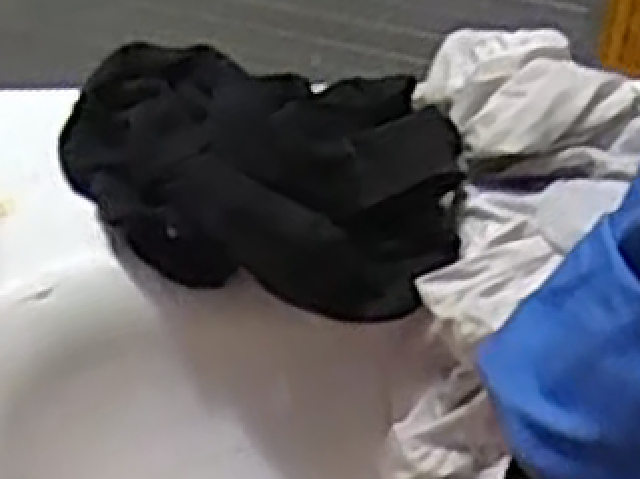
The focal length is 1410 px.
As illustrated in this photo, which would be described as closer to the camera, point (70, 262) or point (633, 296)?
point (633, 296)

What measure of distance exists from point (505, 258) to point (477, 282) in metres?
0.017

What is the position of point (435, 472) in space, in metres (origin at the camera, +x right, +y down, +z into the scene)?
(0.050, 0.100, 0.604)

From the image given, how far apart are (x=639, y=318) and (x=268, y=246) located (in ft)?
0.762

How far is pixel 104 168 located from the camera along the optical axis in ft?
2.057

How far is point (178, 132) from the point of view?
1.977 feet

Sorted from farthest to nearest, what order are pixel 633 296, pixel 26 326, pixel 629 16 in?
pixel 629 16
pixel 26 326
pixel 633 296

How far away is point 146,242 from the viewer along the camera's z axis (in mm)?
595

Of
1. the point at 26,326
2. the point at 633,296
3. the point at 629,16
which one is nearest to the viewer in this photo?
the point at 633,296

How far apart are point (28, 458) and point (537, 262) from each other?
232mm

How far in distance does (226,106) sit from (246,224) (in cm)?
7.0

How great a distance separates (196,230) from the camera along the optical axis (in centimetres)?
58.3

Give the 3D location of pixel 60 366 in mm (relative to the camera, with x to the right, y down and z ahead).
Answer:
(-110, 54, 601)

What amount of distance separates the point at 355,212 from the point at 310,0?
417 millimetres

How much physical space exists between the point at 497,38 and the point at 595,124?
0.076 meters

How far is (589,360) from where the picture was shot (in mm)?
381

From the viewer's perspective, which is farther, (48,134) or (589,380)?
(48,134)

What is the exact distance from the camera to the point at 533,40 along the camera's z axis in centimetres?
65.5

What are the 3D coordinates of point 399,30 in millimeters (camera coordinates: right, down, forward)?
(57, -148, 995)

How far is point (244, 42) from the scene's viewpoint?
101.5 cm

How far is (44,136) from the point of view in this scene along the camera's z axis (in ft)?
2.140

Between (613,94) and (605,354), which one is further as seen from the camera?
(613,94)

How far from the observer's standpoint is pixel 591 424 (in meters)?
0.380
